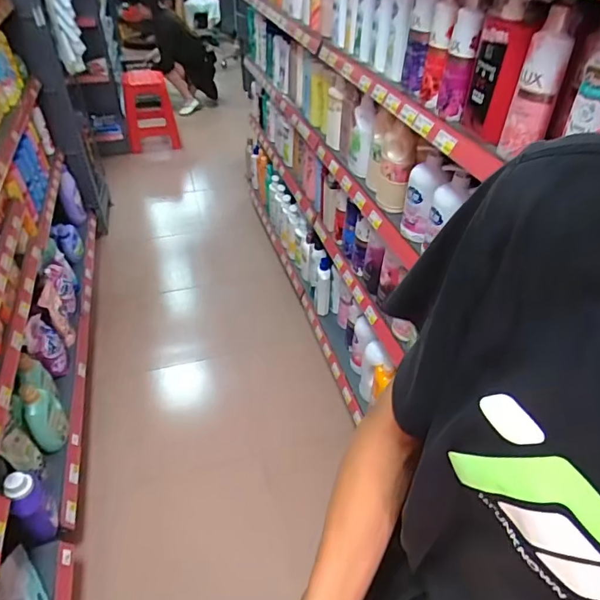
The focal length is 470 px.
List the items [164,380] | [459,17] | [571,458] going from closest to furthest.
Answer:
[571,458] → [459,17] → [164,380]

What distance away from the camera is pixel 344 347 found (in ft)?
5.858

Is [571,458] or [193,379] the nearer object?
[571,458]

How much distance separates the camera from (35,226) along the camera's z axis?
174.3 centimetres

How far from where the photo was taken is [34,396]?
138.0cm

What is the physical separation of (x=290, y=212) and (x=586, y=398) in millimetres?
1975

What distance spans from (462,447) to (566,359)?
93 millimetres

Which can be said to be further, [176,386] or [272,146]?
[272,146]

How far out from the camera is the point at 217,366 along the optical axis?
2.054m

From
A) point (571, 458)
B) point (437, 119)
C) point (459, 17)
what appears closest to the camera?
point (571, 458)

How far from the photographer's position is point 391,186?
1.178 metres

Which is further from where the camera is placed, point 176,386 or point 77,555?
point 176,386

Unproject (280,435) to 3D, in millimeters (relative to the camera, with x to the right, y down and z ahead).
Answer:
(-87, 606, 2114)

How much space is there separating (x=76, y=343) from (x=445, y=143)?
1.522 metres

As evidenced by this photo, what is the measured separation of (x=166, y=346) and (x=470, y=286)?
191.7 cm

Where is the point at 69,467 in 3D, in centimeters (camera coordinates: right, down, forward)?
(-69.0, 50.2, 143.1)

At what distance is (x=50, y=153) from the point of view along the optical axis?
2289 millimetres

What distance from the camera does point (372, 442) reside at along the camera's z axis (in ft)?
1.414

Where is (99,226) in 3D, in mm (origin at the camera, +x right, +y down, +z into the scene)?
(-1106, -403, 2646)

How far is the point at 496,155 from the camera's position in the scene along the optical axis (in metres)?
0.775

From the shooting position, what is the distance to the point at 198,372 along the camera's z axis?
2.016 metres

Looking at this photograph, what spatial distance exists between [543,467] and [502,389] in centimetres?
4.3

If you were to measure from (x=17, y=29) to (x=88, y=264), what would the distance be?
41.53 inches
